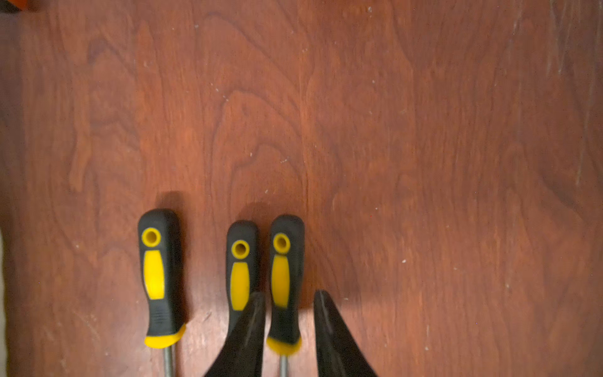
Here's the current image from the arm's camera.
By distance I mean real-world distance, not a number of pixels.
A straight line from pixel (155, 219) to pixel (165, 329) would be 4.9 centimetres long.
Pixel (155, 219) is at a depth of 9.8 centimetres.
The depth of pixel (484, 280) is 12.0 centimetres.
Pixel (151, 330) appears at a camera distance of 10.0 centimetres.
